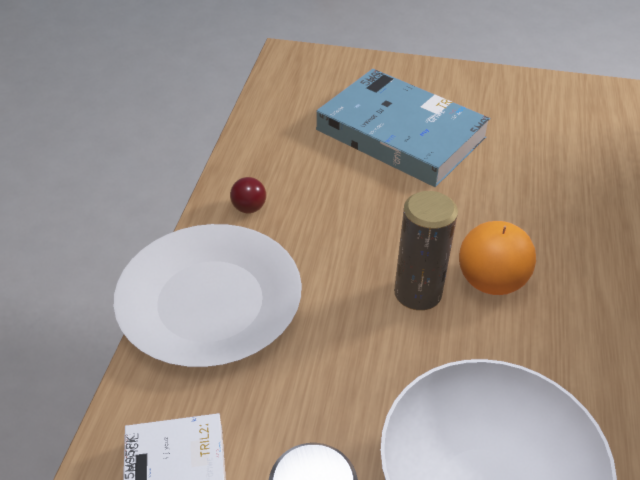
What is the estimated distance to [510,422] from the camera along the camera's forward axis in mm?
696

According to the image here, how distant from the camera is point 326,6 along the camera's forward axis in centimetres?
251.1

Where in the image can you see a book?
[403, 126]

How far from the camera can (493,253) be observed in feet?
2.55

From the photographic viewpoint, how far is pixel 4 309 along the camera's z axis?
1.59m

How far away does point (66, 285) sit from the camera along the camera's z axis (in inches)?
64.39

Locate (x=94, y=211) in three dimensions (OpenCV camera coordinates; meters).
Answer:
(-0.546, -0.069, 1.801)

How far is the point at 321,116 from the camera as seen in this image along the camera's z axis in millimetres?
1013

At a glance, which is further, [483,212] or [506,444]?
[483,212]

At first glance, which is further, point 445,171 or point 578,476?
point 445,171

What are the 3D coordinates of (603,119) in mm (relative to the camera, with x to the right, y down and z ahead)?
(403, -171, 1057)

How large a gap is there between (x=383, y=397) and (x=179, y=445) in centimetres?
20.3

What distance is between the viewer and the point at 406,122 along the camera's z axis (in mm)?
995

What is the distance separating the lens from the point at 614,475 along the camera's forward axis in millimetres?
607

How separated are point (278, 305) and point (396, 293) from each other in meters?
0.13

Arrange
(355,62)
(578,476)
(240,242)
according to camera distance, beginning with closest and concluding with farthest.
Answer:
(578,476), (240,242), (355,62)

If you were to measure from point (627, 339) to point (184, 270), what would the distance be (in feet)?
1.60

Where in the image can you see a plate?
(207, 295)

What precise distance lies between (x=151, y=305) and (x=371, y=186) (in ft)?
1.05
